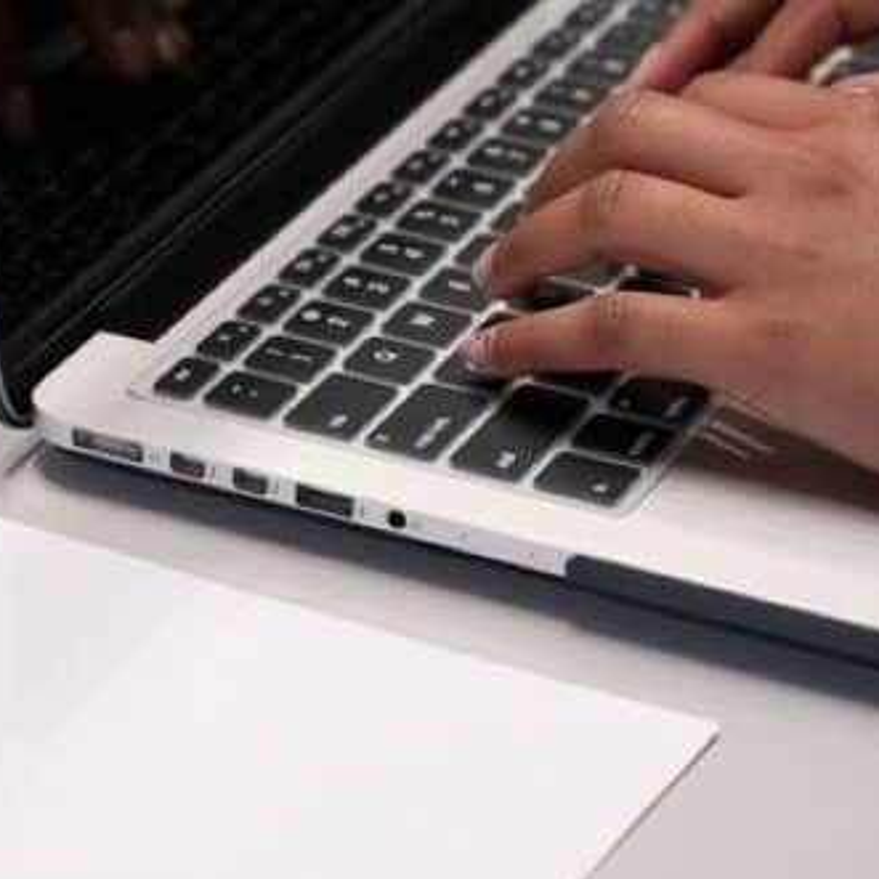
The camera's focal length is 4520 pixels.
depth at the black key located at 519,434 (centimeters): 87.1
